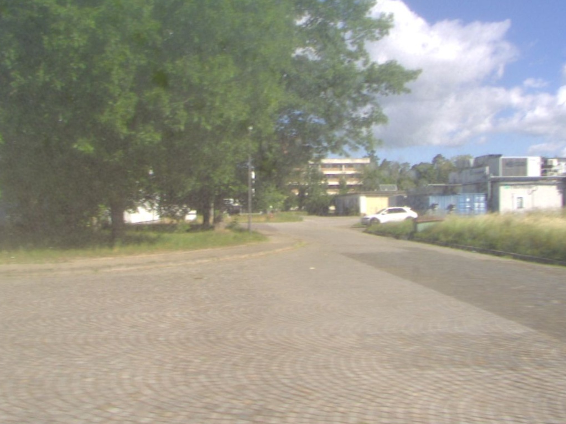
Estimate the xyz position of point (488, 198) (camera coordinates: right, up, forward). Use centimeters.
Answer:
(1713, 109, 4797)

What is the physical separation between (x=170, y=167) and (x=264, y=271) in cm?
493

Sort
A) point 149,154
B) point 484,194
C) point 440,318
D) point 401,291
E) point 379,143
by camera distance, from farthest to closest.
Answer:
point 484,194 > point 379,143 > point 149,154 > point 401,291 > point 440,318

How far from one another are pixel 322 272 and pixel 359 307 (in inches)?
195

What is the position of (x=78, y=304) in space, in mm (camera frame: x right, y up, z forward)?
(-3412, -1477, 8718)

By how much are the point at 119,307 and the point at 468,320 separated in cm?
517

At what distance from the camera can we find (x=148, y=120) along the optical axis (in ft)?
48.4

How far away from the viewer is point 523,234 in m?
20.8

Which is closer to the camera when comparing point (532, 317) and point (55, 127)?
point (532, 317)

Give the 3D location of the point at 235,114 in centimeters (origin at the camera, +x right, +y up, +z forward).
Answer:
(-136, 264, 1525)

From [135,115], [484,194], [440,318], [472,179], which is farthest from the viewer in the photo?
[472,179]

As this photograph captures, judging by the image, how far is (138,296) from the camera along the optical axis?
9.62 m

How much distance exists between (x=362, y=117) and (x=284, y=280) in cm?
1949

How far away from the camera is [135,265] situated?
14795 mm

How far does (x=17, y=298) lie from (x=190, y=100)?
31.9ft

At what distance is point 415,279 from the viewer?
40.4ft

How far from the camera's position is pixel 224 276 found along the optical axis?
42.7ft

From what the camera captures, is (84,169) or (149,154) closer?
(149,154)

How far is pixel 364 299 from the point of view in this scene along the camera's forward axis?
31.2 ft

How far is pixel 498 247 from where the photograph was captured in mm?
21115

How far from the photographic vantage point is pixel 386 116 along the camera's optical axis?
27.6m

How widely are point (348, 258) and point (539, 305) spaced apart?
8805 mm

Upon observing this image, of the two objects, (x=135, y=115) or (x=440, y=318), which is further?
(x=135, y=115)
